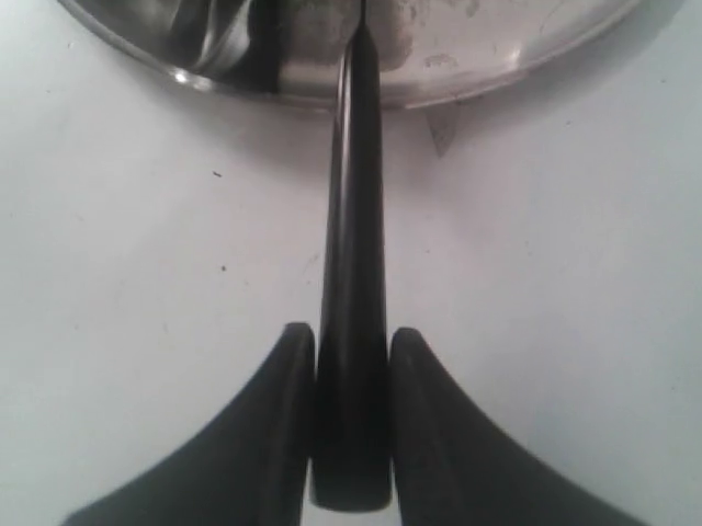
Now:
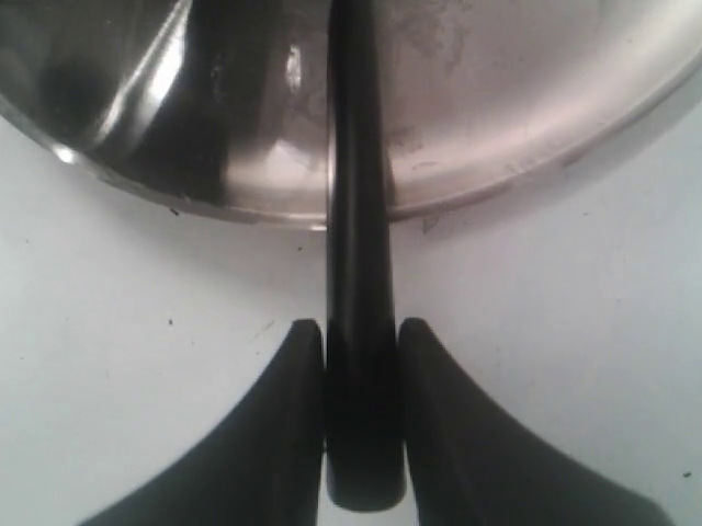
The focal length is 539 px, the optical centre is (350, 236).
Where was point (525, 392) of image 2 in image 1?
[565, 254]
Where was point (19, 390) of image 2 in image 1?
[92, 356]
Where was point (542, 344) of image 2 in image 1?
[566, 213]
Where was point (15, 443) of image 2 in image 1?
[92, 408]
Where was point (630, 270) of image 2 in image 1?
[618, 141]
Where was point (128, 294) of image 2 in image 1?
[189, 249]
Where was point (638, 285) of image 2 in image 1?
[629, 151]
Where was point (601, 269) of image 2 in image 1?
[595, 145]
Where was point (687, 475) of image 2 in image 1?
out of view
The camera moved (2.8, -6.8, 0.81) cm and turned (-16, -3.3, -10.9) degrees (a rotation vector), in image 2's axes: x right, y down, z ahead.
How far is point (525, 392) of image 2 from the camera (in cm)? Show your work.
In image 1: (565, 254)
Lens distortion: small
Corrected for the turn = (565, 254) rotated by (16, 3.3, 10.9) degrees = (614, 146)
Shift in y = 146 - 392 = -246 px
Pixels from centre = 146 - 236 = -90 px
Depth = (focal length · move down - pixels from centre · move ahead) / shift = (539 · (-6.8) - (-90) · 0.81) / (-246) = (-3665.2 - (-72.9)) / (-246) = -3592.3 / (-246) = 14.6 cm
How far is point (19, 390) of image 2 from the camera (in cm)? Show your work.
In image 1: (92, 356)
Lens distortion: small
Corrected for the turn = (92, 356) rotated by (16, 3.3, 10.9) degrees = (128, 157)
Shift in y = 157 - 390 = -233 px
Pixels from centre = 157 - 236 = -79 px
Depth = (focal length · move down - pixels from centre · move ahead) / shift = (539 · (-6.8) - (-79) · 0.81) / (-233) = (-3665.2 - (-63.99)) / (-233) = -3601.21 / (-233) = 15.5 cm
